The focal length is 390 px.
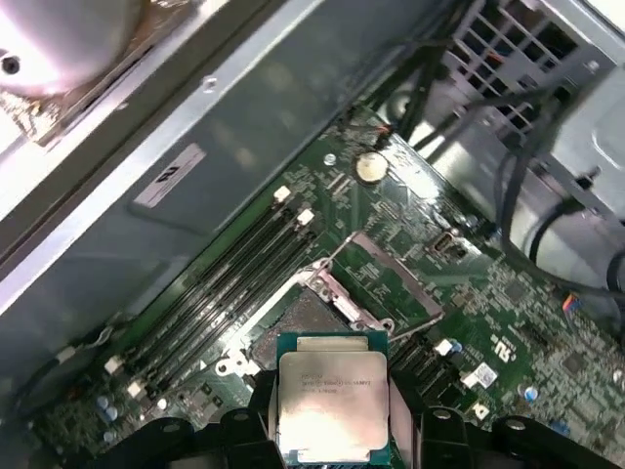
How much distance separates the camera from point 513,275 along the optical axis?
9.85 inches

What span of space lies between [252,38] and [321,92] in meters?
0.103

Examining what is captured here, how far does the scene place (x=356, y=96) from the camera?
25.7 cm

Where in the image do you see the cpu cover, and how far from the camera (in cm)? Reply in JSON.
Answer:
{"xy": [391, 281], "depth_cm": 25.1}

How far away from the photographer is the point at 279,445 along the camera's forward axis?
5.96 inches

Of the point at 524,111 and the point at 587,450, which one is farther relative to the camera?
the point at 524,111

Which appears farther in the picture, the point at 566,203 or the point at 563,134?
the point at 566,203

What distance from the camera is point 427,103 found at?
276mm

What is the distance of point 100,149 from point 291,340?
0.321 ft

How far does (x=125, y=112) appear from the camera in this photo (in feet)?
0.353

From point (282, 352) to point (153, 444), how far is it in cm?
6.7

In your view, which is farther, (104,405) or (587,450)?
(104,405)

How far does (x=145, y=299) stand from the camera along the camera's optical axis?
249 mm

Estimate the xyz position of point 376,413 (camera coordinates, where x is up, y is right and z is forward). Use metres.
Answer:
(-0.069, 0.026, 0.153)

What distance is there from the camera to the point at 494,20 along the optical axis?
0.209m

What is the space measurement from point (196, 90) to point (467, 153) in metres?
0.216

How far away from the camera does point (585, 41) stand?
0.590 feet

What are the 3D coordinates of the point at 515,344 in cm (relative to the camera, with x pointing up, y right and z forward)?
(-6.8, 13.2, 24.7)
